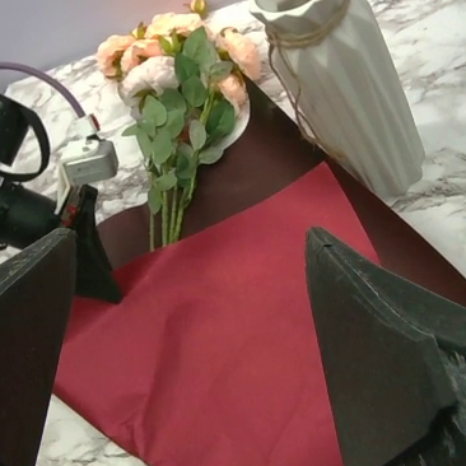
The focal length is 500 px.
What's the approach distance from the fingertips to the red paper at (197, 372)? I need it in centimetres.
Roughly 8.5 cm ahead of the tips.

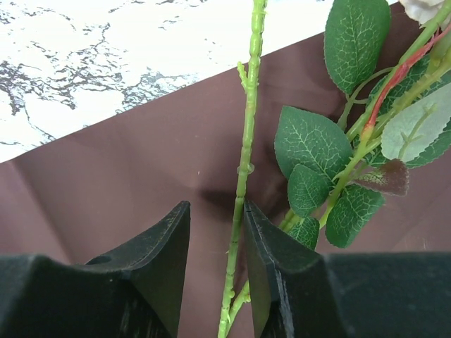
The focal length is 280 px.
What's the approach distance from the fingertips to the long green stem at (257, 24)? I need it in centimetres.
Roughly 5.6 cm ahead of the tips.

